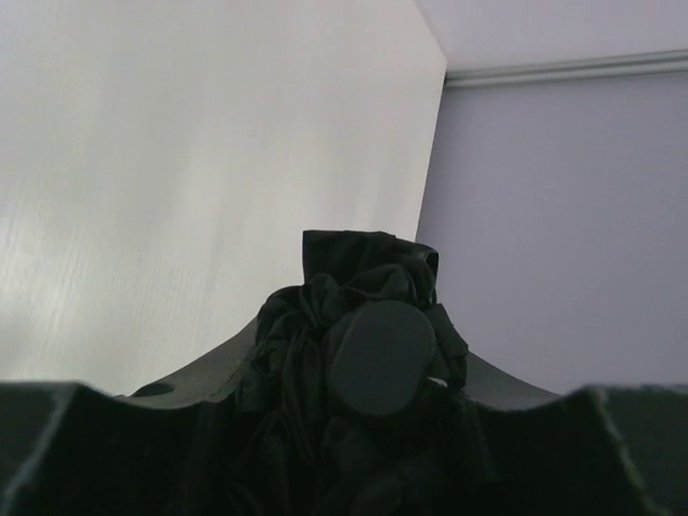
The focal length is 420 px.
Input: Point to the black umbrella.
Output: (376, 269)
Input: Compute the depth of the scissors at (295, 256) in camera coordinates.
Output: No scissors in view
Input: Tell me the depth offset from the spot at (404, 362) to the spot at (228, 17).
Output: 307 mm
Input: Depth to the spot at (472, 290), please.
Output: 857 mm
